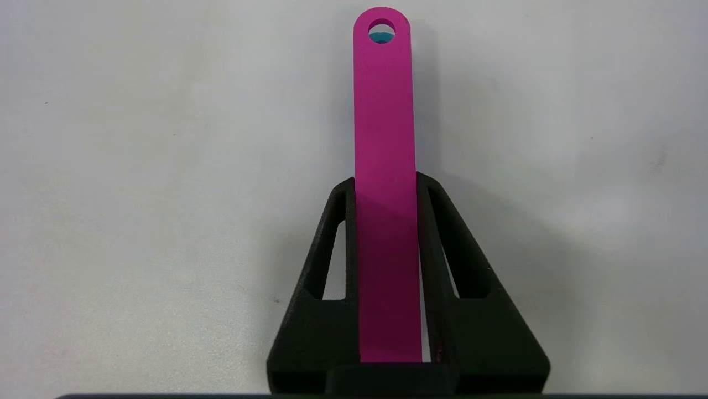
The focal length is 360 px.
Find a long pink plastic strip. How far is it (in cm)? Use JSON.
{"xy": [384, 140], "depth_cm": 11.8}
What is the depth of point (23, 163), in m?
0.146
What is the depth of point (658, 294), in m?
0.122
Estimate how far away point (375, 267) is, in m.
0.114
